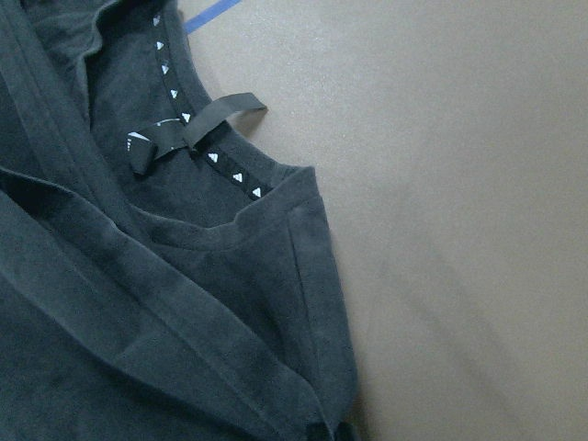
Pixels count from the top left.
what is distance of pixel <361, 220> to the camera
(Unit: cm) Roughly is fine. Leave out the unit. 22
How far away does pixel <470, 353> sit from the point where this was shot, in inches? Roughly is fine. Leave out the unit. 8
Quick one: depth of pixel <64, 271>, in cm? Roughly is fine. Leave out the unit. 23
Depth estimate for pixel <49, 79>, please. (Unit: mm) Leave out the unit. 287
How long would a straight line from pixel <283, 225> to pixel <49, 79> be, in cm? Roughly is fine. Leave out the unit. 20
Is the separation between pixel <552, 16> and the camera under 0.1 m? Nope.
